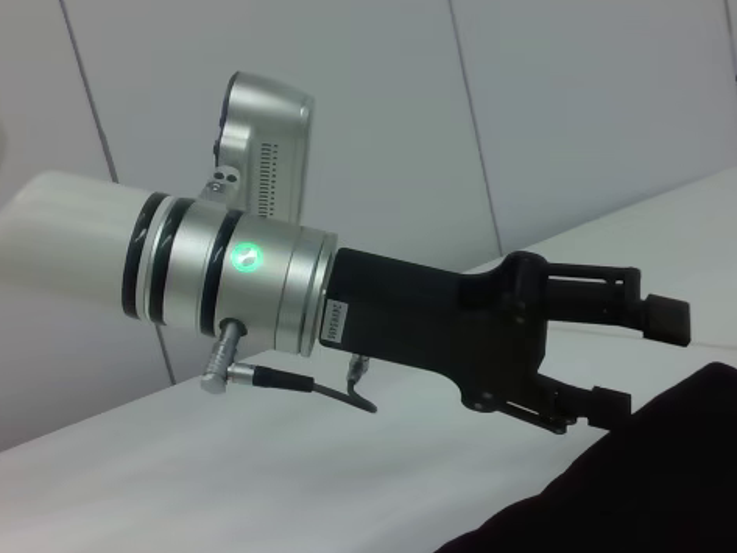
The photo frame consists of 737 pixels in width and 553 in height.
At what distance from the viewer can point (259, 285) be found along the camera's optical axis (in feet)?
1.29

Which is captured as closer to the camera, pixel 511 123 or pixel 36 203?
pixel 36 203

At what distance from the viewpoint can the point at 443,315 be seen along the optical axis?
1.304ft

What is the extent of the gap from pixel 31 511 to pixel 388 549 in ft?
0.90

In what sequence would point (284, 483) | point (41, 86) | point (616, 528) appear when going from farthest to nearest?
1. point (41, 86)
2. point (284, 483)
3. point (616, 528)

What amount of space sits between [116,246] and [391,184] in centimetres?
60.0

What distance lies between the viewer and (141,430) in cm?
71.0

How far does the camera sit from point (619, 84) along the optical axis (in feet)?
3.63

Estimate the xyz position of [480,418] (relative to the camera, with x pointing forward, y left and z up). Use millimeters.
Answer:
(572, -68, -86)

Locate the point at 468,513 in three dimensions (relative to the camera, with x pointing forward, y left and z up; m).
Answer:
(0.451, -0.047, -0.112)

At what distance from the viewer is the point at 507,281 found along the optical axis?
393 millimetres

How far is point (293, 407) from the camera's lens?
0.68 metres

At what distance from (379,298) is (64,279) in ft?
0.43

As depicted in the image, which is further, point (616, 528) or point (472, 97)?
point (472, 97)

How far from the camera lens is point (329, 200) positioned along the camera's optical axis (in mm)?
938

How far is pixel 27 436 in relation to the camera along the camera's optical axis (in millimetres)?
813

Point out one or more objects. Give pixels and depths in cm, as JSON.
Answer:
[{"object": "shirt", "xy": [664, 511], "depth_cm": 38.8}]

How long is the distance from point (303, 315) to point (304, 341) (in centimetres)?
1.5
